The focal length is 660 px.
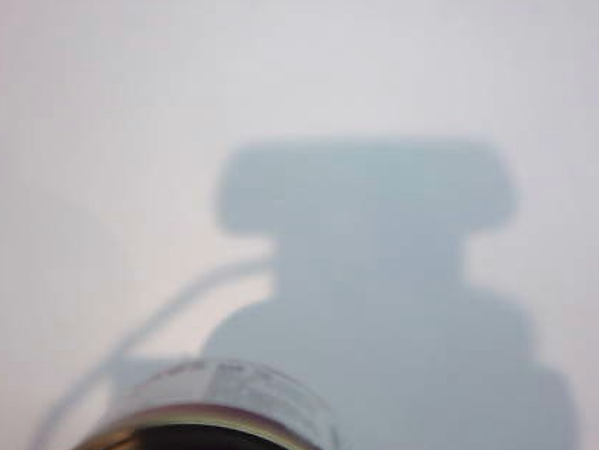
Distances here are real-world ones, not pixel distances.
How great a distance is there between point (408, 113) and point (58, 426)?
0.14 metres

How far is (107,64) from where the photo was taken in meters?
0.19

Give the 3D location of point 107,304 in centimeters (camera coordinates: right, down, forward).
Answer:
(-5.7, 2.4, 19.2)

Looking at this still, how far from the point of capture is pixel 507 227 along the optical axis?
19.0 centimetres

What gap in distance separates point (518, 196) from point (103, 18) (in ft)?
0.43

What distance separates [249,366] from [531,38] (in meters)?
0.12

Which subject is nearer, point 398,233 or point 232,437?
point 232,437

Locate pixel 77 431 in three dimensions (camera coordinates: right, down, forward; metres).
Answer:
(-0.066, 0.061, 0.190)

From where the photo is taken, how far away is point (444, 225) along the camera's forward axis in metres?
0.19

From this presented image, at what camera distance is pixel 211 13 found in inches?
7.63

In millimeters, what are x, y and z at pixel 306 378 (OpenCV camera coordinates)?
(2, 45, 190)

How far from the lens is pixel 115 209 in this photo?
0.19 m

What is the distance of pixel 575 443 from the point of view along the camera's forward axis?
0.19m

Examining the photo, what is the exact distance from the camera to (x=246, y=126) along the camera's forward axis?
19.3 cm

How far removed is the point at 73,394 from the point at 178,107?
0.297ft

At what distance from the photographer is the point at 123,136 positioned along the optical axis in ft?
0.64

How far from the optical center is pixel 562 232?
19.0 centimetres

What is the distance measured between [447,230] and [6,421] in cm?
14.2

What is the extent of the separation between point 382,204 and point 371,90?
0.108 feet

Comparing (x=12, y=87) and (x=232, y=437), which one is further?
(x=12, y=87)
